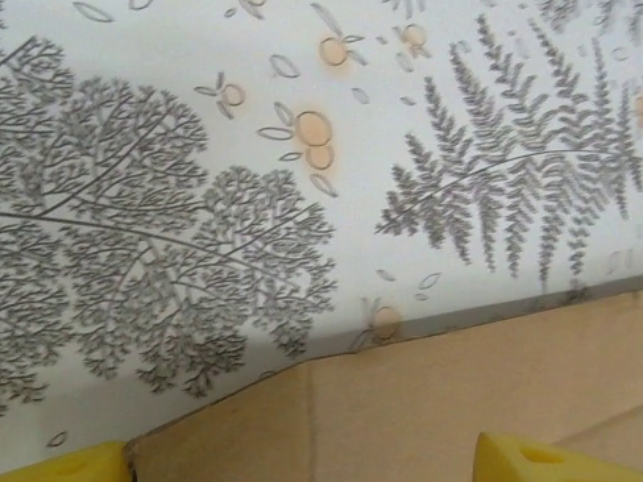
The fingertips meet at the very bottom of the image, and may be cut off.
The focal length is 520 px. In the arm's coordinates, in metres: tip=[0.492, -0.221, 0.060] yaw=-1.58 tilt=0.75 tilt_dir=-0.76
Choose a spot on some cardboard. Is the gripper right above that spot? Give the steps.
Cardboard: pixel (323, 477)
Going straight down, the gripper lands at: (238, 431)
Offset right in the picture ≈ 0.026 m
Offset up in the picture ≈ -0.016 m
Picture right, in the arm's axes = (cos(yaw), sin(yaw)) = (cos(-1.58), sin(-1.58)) = (-0.009, -1.000)
Picture up, in the arm's axes = (-sin(yaw), cos(yaw)) = (1.000, -0.009)
Move = offset right × picture right + offset up × picture up = 0.026 × (-0.009, -1.000) + (-0.016) × (1.000, -0.009) = (-0.016, -0.026) m
Target = tip + move = (0.492, -0.221) + (-0.016, -0.026) = (0.476, -0.247) m
Distance to move = √((-0.016)² + (-0.026)²) = 0.031 m
Lined up (within 0.02 m)? 0.031 ≥ 0.02, so no
